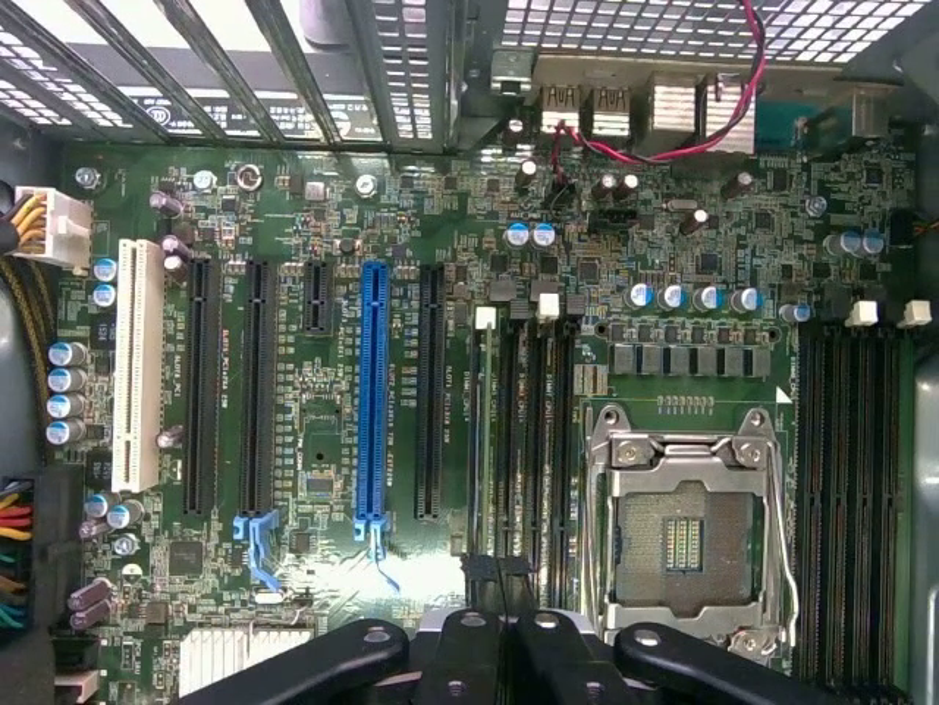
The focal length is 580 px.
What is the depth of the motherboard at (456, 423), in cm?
21.5
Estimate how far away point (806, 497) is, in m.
0.212
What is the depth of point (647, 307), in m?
0.216
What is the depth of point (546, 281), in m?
0.209
